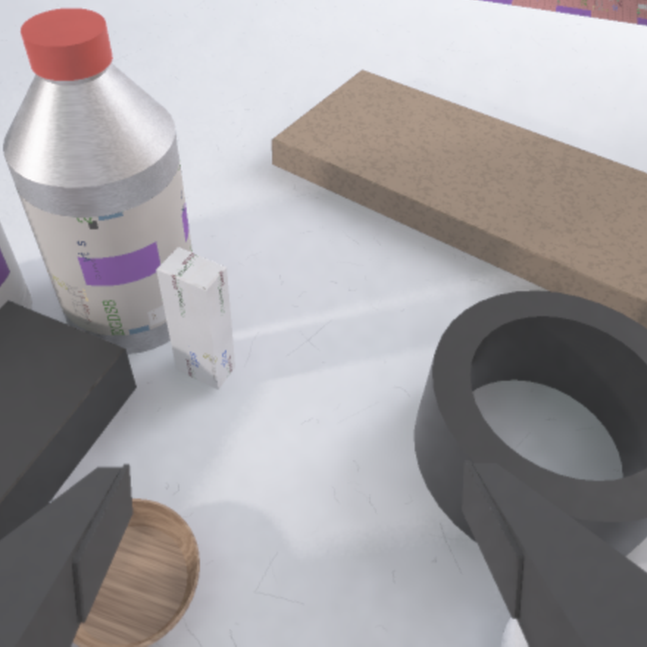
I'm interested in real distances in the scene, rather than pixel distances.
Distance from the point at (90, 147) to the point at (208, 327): 8.5 cm
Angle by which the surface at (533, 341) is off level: 90 degrees
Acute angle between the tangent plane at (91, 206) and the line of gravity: 0 degrees
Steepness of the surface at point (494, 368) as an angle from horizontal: 90 degrees
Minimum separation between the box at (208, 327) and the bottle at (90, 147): 1.2 cm
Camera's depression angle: 50 degrees
